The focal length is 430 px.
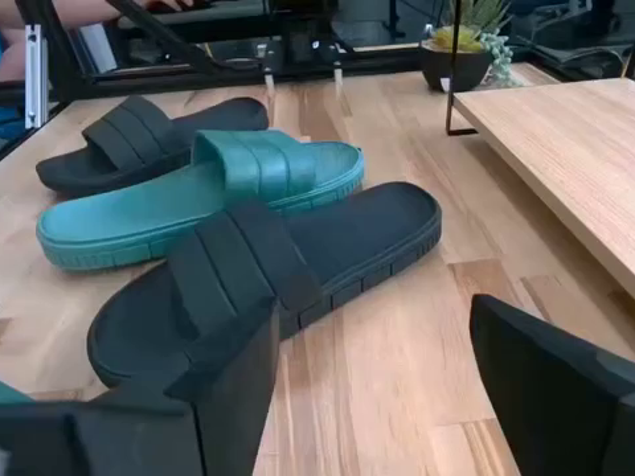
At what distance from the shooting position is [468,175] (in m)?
0.40

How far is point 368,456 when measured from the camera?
0.20m

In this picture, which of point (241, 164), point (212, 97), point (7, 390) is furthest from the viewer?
point (212, 97)

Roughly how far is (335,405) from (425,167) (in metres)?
0.27

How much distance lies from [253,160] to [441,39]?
372 millimetres

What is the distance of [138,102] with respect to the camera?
1.487ft

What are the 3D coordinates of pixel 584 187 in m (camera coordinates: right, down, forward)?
(0.186, -0.035, 0.288)

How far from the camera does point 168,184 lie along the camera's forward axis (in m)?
0.37

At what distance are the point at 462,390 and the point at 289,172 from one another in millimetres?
201

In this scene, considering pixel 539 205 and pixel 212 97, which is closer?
pixel 539 205

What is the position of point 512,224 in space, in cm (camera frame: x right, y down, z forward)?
(15.4, -1.1, 33.1)

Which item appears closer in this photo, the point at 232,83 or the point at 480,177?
the point at 480,177

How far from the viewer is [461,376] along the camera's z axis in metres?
0.23

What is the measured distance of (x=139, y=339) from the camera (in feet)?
0.78

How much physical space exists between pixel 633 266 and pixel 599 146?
154 millimetres

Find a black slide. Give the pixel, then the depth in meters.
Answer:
[265, 270], 0.236 meters

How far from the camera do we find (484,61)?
0.55 m

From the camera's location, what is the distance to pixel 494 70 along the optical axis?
0.57 m
